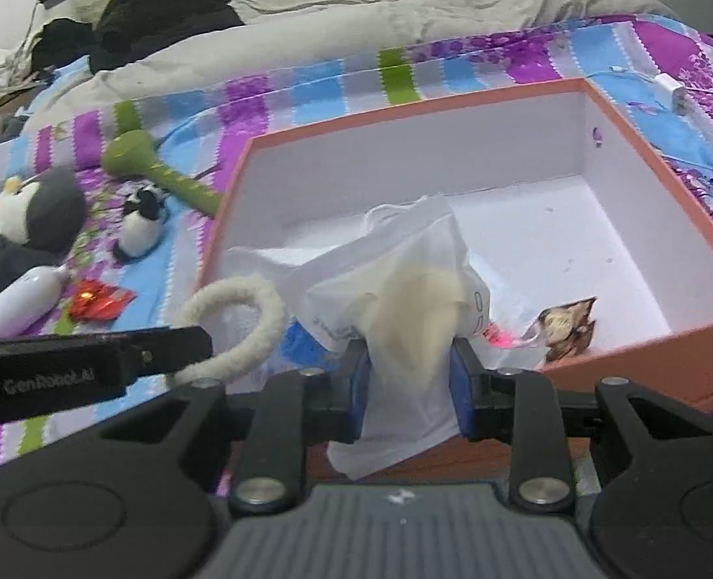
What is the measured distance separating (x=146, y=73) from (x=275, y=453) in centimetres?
93.1

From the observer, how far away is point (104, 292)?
523 millimetres

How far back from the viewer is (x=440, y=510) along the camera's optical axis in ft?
0.181

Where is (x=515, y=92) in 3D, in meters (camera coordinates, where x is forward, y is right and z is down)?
(0.413, 0.149, -0.185)

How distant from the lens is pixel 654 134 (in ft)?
1.596

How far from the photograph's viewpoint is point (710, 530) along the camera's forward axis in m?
0.042

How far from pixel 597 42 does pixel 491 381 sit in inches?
29.15

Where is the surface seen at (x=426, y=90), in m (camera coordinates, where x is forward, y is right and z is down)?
(0.664, 0.100, -0.291)

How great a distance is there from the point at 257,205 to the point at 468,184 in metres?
0.215

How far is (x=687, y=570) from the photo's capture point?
38mm

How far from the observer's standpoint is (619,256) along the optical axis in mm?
386

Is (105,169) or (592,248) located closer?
(592,248)

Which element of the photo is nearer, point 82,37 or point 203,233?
point 203,233

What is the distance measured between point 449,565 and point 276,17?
111.7 cm

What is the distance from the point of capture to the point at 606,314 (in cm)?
35.4

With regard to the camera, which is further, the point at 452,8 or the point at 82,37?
the point at 82,37

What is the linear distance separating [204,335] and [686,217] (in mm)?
299

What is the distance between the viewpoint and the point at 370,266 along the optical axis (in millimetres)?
153

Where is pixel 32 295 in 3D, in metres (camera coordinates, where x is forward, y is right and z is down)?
(0.521, -0.416, 0.020)

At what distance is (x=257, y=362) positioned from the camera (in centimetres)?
20.1

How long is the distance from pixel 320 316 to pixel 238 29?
840mm

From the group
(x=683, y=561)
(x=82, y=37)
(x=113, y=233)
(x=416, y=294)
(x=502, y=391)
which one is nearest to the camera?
(x=683, y=561)

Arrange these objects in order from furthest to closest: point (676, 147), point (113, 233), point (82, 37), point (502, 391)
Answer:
point (82, 37) → point (113, 233) → point (676, 147) → point (502, 391)
